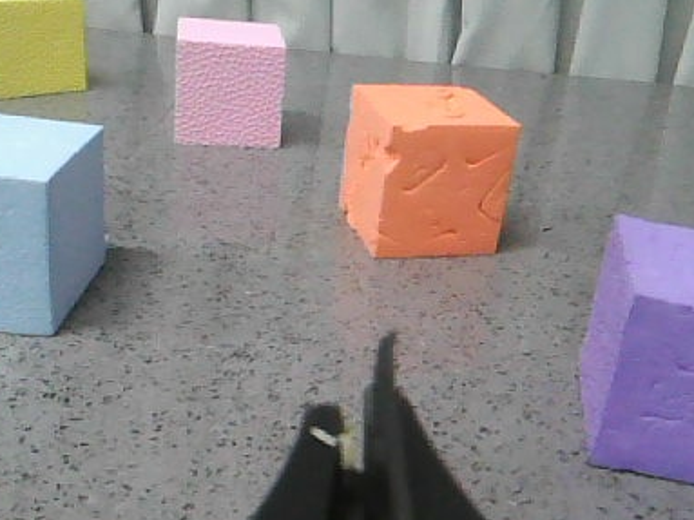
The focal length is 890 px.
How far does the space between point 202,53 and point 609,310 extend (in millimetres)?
287

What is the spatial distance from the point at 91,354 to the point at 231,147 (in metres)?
0.224

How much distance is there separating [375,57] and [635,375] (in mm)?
540

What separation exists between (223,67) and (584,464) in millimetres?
304

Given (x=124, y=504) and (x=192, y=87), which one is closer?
(x=124, y=504)

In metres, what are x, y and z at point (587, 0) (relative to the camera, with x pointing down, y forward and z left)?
(-0.211, 0.721, -0.196)

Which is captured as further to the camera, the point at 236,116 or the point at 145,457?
the point at 236,116

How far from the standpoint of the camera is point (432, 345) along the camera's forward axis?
1.082 feet

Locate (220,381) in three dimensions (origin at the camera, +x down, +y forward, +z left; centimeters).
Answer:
(4.0, 29.6, 4.2)

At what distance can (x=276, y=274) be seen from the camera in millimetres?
369

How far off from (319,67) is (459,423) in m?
0.462

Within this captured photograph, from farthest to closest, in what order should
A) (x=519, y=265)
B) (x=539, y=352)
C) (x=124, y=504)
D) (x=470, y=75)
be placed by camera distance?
(x=470, y=75) > (x=519, y=265) > (x=539, y=352) > (x=124, y=504)

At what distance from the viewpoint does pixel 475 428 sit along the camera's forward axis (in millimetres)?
286

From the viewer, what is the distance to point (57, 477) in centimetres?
24.8

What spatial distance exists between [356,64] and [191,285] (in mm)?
404

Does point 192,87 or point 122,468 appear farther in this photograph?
point 192,87

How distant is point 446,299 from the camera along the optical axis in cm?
36.3

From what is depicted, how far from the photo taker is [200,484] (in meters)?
0.251

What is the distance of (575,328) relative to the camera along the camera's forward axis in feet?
1.153

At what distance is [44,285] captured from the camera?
303 mm

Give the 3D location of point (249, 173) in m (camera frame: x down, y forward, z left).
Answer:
(-0.046, 0.473, 0.052)

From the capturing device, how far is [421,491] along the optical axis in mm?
89

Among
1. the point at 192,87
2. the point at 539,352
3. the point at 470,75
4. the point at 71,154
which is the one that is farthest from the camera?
the point at 470,75
